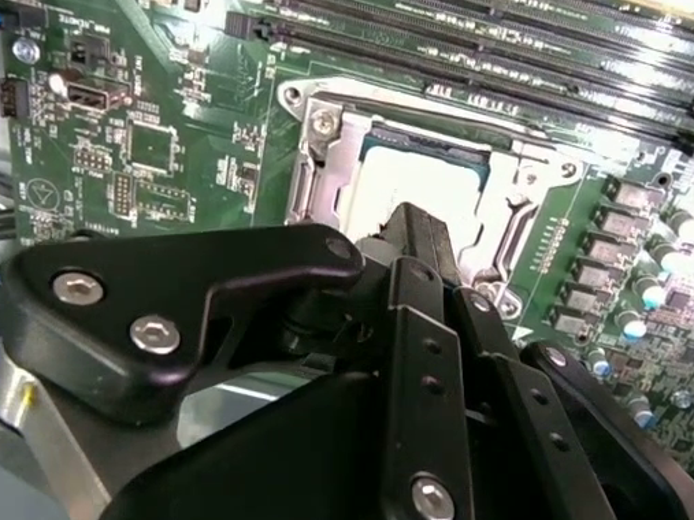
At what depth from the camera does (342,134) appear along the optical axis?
17.7cm

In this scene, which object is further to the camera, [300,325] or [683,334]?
[683,334]

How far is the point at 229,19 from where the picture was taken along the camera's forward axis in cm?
15.6

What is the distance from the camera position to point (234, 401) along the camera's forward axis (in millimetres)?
228

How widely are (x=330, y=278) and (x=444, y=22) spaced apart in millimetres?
98

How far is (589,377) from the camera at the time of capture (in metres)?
0.12

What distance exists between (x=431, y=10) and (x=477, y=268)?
0.09 m

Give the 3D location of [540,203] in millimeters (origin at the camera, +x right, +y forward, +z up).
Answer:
(65, 181, 19)

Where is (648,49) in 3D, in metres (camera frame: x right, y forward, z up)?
(0.091, 0.159, 0.063)

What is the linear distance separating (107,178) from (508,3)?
0.15 m

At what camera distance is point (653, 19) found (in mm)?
156

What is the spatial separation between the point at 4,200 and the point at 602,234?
0.770 ft

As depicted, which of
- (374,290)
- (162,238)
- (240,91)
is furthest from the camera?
(240,91)

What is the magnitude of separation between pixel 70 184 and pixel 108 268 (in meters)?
0.14

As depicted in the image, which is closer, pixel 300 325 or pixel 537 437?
pixel 537 437

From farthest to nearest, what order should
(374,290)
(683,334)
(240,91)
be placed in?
(683,334) → (240,91) → (374,290)

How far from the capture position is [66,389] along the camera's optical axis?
0.239 feet

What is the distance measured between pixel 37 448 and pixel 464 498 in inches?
2.29

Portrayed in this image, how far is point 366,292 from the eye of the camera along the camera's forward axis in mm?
115

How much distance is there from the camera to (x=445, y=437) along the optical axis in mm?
74

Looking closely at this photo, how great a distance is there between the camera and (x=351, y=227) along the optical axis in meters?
0.19

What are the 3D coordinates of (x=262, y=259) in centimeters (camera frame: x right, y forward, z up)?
(-1.5, 10.1, 0.0)
